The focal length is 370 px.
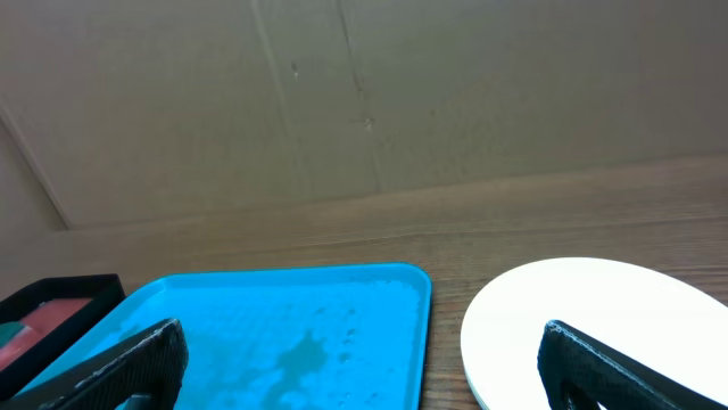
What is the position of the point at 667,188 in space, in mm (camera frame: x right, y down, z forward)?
(379, -19, 452)

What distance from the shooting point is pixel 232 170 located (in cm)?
72.8

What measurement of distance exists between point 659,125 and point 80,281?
85.1 centimetres

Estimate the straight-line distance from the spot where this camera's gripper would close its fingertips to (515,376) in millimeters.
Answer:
227

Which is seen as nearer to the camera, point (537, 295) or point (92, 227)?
point (537, 295)

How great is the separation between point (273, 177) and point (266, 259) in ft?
0.70

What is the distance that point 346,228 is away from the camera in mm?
569

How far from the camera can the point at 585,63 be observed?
49.6 centimetres

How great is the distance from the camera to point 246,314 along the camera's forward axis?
42.4 centimetres

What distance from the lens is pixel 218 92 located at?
662 mm

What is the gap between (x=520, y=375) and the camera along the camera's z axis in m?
0.27

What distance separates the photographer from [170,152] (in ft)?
2.46

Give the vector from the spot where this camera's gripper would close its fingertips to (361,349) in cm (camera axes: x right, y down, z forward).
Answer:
(0.1, 9.7, 24.0)

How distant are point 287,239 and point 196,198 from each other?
1.040 ft

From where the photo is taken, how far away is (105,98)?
0.73 meters

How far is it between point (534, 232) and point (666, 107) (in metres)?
0.27

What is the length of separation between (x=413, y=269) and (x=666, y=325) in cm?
21.5

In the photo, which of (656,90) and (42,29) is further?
(42,29)

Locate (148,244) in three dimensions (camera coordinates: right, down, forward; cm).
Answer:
(-41.0, 7.9, 70.9)

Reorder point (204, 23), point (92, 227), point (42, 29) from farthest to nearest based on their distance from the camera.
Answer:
point (92, 227) → point (42, 29) → point (204, 23)

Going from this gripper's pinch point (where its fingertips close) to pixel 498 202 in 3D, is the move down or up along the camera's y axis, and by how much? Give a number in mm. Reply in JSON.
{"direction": "up", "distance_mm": 37}

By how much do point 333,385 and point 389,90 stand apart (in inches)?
17.17

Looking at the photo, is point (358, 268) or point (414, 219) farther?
point (414, 219)

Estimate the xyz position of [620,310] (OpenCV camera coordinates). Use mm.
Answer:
(211, 87, 297)

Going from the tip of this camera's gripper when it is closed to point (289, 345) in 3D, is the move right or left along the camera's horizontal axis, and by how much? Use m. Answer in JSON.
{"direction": "left", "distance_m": 0.070}

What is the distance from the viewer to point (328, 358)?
1.098ft

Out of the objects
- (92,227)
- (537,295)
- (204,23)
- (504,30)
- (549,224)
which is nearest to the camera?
(537,295)
